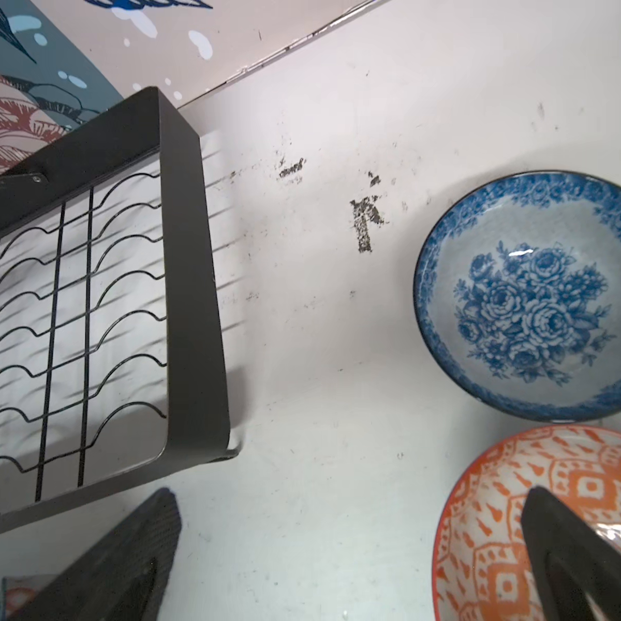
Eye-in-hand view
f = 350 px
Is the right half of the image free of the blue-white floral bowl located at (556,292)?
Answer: no
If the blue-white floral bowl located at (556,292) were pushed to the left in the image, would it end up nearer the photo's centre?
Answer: yes
